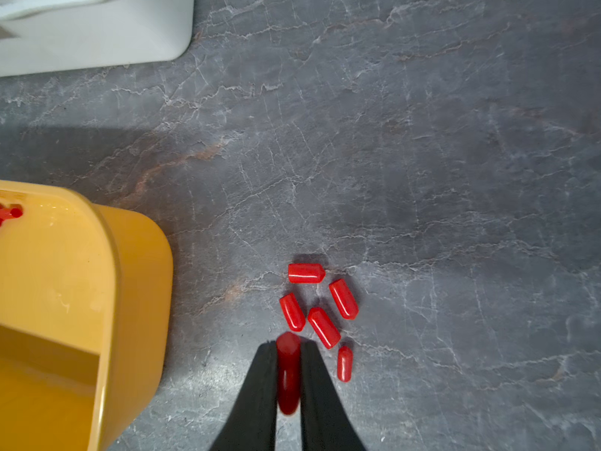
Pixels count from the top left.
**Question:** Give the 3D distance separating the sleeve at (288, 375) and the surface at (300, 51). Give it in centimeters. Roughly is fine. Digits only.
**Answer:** 19

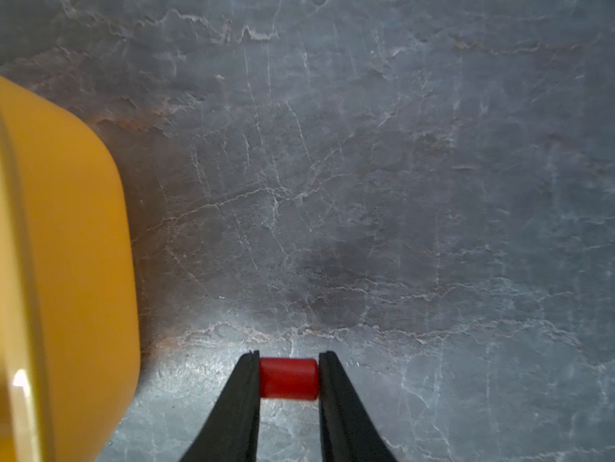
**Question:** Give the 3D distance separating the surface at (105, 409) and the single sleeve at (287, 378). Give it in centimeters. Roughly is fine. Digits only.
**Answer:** 6

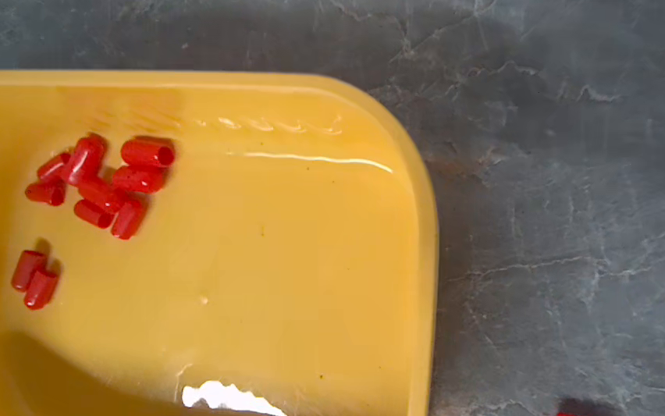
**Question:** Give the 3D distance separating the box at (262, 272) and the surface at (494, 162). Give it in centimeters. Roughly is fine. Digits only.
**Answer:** 12

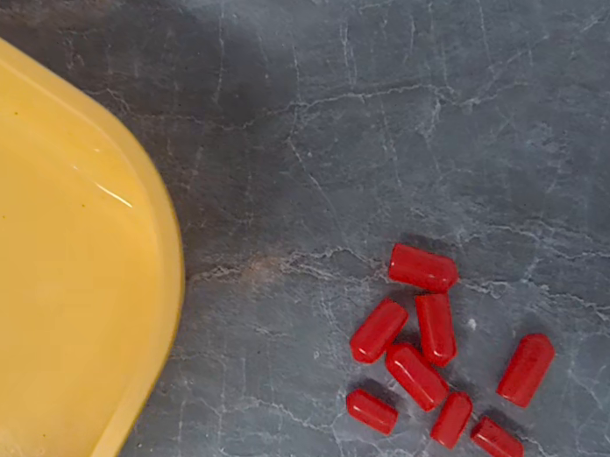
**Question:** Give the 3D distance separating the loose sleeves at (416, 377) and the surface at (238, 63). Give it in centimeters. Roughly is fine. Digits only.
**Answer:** 12

